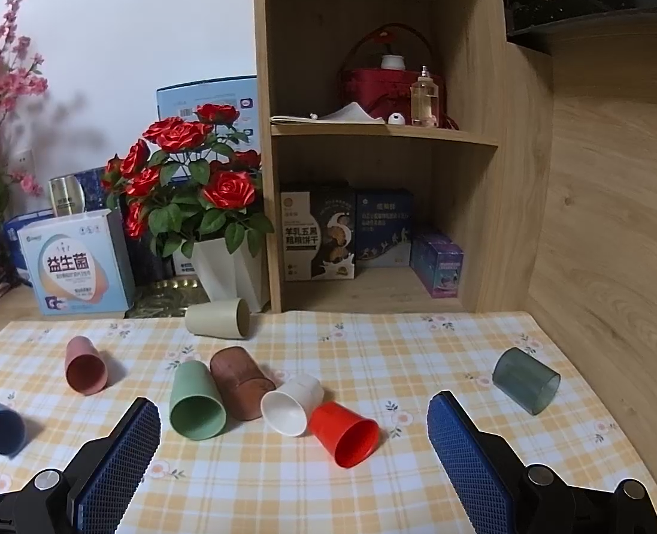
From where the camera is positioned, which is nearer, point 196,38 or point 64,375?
point 64,375

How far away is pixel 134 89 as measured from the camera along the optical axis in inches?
31.91

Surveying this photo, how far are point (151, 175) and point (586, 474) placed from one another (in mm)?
749

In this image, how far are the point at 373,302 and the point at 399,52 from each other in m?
0.591

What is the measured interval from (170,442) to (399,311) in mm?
518

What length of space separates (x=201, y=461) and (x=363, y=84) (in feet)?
2.494

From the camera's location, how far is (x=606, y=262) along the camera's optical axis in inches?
18.58

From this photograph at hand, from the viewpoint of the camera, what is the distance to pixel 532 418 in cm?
43.6

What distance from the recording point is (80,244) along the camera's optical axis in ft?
2.226

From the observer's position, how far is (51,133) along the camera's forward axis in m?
0.819

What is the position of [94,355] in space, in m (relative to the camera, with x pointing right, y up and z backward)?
(-0.344, -0.124, -0.457)

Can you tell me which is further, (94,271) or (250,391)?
(94,271)

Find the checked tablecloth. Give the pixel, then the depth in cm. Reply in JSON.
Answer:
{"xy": [273, 507], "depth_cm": 32.4}

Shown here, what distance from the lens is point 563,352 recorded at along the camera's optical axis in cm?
58.1

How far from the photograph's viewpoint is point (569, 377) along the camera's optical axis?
514 mm

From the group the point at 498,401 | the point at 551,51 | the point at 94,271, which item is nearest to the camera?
the point at 498,401

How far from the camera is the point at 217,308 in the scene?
0.599 meters

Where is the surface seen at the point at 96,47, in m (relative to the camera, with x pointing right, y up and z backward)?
(-0.609, 0.633, -0.744)
